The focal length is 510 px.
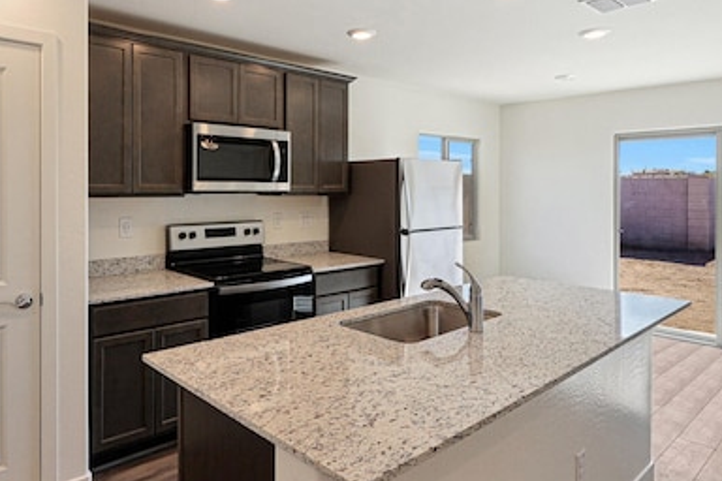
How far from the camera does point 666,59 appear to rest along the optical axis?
4004 millimetres

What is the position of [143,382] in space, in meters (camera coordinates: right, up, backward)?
(-1.15, -0.73, -2.67)

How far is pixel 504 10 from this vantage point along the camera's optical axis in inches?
113

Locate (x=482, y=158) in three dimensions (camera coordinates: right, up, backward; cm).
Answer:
(137, 97, -604)

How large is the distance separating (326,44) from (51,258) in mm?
2286

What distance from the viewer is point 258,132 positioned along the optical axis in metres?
3.38

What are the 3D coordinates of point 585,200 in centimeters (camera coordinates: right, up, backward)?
(234, 46, -566)

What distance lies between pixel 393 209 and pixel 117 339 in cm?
217

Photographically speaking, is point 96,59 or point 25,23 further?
point 96,59

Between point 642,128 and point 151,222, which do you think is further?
point 642,128

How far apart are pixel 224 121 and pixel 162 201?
0.69m

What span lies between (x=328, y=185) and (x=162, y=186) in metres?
1.42

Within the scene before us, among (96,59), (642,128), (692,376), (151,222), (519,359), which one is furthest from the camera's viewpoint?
(642,128)

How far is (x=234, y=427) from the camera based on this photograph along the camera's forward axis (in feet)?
4.91

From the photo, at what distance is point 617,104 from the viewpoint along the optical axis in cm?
533

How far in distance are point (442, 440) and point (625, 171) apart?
16.7 ft

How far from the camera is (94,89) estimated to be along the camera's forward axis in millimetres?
2605

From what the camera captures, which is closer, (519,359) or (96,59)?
(519,359)

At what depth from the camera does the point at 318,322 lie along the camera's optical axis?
6.93 ft

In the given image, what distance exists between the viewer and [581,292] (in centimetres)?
275

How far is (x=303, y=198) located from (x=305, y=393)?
298 centimetres

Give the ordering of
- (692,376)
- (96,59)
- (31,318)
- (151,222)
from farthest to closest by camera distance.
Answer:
(692,376), (151,222), (96,59), (31,318)

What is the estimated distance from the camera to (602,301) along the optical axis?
2555 millimetres
